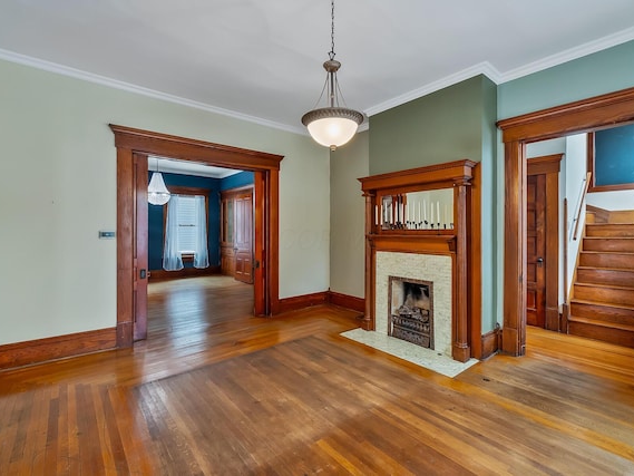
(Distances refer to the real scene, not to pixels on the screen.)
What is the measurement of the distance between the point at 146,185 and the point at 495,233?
13.6ft

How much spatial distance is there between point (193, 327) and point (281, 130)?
3.26 m

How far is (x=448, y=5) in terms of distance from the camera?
2442 mm

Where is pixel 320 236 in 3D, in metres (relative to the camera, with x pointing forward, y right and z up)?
(5.75, 0.07, 0.02)

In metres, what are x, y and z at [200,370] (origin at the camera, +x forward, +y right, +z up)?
(3.19, -1.13, -1.28)

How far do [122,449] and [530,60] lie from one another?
4707 millimetres

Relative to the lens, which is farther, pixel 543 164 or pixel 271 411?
pixel 543 164

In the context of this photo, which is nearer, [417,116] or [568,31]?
[568,31]

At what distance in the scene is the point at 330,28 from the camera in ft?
8.99

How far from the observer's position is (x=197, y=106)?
4406 millimetres

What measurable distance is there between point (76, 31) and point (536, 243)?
5.65 m

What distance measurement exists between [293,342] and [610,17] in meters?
4.26

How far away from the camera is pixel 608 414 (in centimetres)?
232

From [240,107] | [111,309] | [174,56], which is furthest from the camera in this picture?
[240,107]

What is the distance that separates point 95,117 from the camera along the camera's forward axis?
146 inches

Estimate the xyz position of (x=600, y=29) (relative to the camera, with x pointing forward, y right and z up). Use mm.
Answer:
(2677, 2405, 1770)

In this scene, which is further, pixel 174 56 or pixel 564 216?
pixel 564 216

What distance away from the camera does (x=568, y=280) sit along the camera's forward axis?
4.24 meters

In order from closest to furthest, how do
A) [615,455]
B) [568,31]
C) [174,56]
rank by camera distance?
[615,455]
[568,31]
[174,56]

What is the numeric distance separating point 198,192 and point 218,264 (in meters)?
2.27

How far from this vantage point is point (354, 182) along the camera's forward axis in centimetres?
538

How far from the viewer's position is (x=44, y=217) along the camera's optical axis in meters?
3.43

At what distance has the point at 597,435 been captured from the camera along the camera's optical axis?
2092mm
